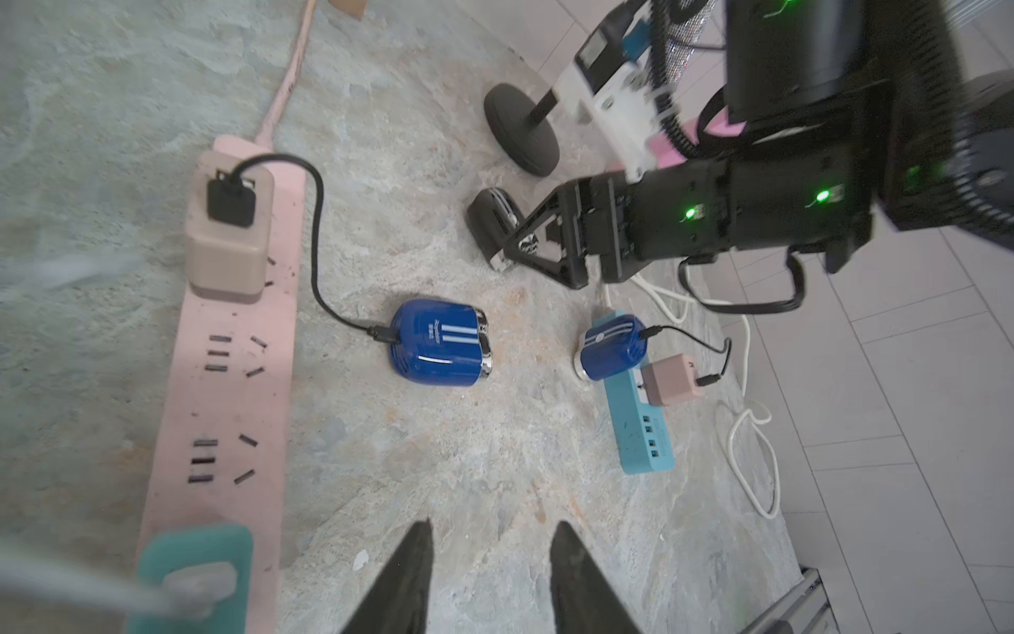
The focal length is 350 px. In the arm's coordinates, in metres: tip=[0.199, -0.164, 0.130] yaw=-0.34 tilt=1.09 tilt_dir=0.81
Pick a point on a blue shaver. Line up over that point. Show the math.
Blue shaver: pixel (441, 353)
Spot straight below the gripper: (341, 531)
Offset right in the image: about 0.037 m
Offset up in the image: about 0.096 m
Image right, in the arm's axes = (cos(yaw), sin(yaw)) = (cos(-0.34), sin(-0.34)) = (0.943, -0.333)
Image up, in the arm's axes = (-sin(yaw), cos(yaw)) = (0.333, 0.943)
Move = offset right * image right + offset up * image up = 0.037 * (0.943, -0.333) + 0.096 * (0.333, 0.943) = (0.067, 0.078) m
Goal = tip + move = (0.199, -0.164) + (0.067, 0.078) = (0.266, -0.086) m
Distance to move = sqrt(0.067^2 + 0.078^2) = 0.103 m
Lined up before the move (within 0.02 m)? 0.103 >= 0.02, so no
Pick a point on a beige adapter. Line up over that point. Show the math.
Beige adapter: pixel (227, 249)
Spot straight below the gripper: (341, 531)
Offset right in the image: about -0.080 m
Offset up in the image: about 0.088 m
Image right, in the arm's axes = (cos(yaw), sin(yaw)) = (cos(-0.34), sin(-0.34)) = (0.943, -0.333)
Image up, in the arm's axes = (-sin(yaw), cos(yaw)) = (0.333, 0.943)
Move = offset right * image right + offset up * image up = -0.080 * (0.943, -0.333) + 0.088 * (0.333, 0.943) = (-0.046, 0.110) m
Goal = tip + move = (0.199, -0.164) + (-0.046, 0.110) = (0.153, -0.054) m
Distance to move = sqrt((-0.046)^2 + 0.110^2) = 0.119 m
Lined up before the move (within 0.02 m)? 0.119 >= 0.02, so no
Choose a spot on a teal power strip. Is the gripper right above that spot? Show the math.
Teal power strip: pixel (639, 421)
Spot straight below the gripper: (341, 531)
Offset right in the image: about 0.268 m
Offset up in the image: about 0.091 m
Image right, in the arm's axes = (cos(yaw), sin(yaw)) = (cos(-0.34), sin(-0.34)) = (0.943, -0.333)
Image up, in the arm's axes = (-sin(yaw), cos(yaw)) = (0.333, 0.943)
Move = offset right * image right + offset up * image up = 0.268 * (0.943, -0.333) + 0.091 * (0.333, 0.943) = (0.283, -0.003) m
Goal = tip + move = (0.199, -0.164) + (0.283, -0.003) = (0.482, -0.167) m
Distance to move = sqrt(0.283^2 + (-0.003)^2) = 0.283 m
Lined up (within 0.02 m)? 0.283 >= 0.02, so no
